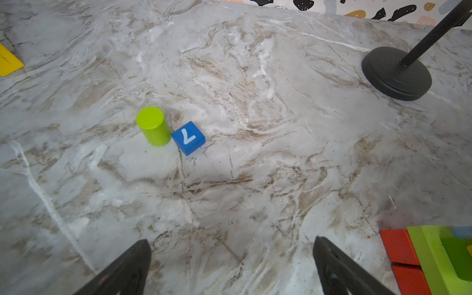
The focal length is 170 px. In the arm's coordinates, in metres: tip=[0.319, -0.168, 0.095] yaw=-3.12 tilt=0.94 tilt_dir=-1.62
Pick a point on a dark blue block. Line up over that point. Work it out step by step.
Dark blue block: at (189, 137)
Where the gripper would land: (223, 249)
Gap right in the image ≈ -0.045 m
Gap up in the image ≈ 0.113 m
Image right, in the arm's axes = (cos(yaw), sin(yaw)) = (cos(-3.12), sin(-3.12)) = (-1.000, -0.022)
Image up, in the arm's axes = (-sin(yaw), cos(yaw)) = (0.022, -1.000)
Move = gap right × image right + gap up × image up = -0.045 × (-1.000, -0.022) + 0.113 × (0.022, -1.000) = (0.047, -0.112) m
Target = tip + move = (0.319, -0.168) + (0.047, -0.112) = (0.366, -0.280) m
Distance to move = √(0.047² + (-0.112)²) = 0.121 m
Lined up already (within 0.02 m)? 0.121 ≥ 0.02, so no
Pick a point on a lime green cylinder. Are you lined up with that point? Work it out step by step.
Lime green cylinder: at (151, 122)
Where the gripper would land: (223, 249)
Gap right in the image ≈ -0.084 m
Gap up in the image ≈ 0.116 m
Image right, in the arm's axes = (cos(yaw), sin(yaw)) = (cos(-3.12), sin(-3.12)) = (-1.000, -0.022)
Image up, in the arm's axes = (-sin(yaw), cos(yaw)) = (0.022, -1.000)
Move = gap right × image right + gap up × image up = -0.084 × (-1.000, -0.022) + 0.116 × (0.022, -1.000) = (0.087, -0.114) m
Target = tip + move = (0.319, -0.168) + (0.087, -0.114) = (0.406, -0.282) m
Distance to move = √(0.087² + (-0.114)²) = 0.143 m
Lined up (within 0.02 m)? 0.143 ≥ 0.02, so no
